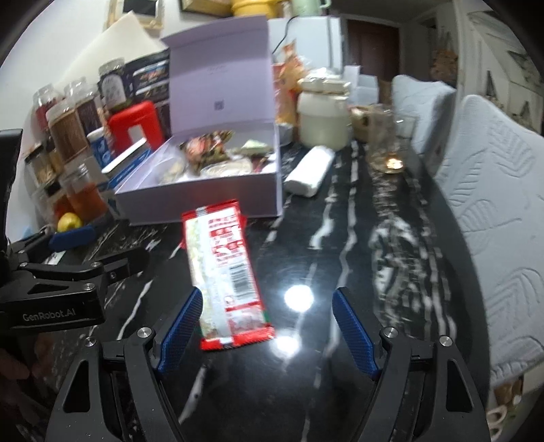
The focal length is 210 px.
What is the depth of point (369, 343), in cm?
7.1
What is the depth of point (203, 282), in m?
0.169
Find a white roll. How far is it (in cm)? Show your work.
Pixel: (308, 170)
Edge pixels: (297, 164), (324, 178)
Apparent size = √((324 - 297)² + (178 - 164)²) = 30 px
Real size ≈ 4.4 cm
Depth = focal length × real size / apparent size = 210 × 4.4 / 30 = 30.8 cm
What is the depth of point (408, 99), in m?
0.503
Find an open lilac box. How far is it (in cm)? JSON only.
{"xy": [204, 197], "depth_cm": 23.1}
